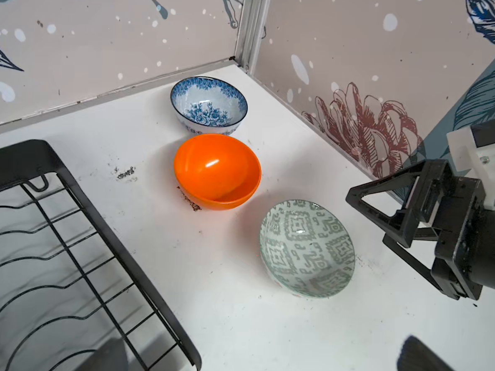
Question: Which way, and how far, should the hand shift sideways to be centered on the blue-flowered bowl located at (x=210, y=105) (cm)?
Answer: 8.6cm left

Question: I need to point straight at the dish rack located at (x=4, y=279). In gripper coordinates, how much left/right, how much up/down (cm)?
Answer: 25.3cm left / 11.3cm down

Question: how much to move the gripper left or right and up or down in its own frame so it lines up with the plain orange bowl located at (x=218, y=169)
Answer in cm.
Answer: 5.9cm left / 7.1cm down

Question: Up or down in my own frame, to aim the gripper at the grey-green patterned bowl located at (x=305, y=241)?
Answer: down

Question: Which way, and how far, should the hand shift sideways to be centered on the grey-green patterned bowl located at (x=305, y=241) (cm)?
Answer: 6.1cm right

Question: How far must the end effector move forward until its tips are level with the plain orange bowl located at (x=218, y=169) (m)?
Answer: 0.311m

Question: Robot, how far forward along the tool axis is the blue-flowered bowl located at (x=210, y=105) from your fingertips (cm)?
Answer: 43.8cm

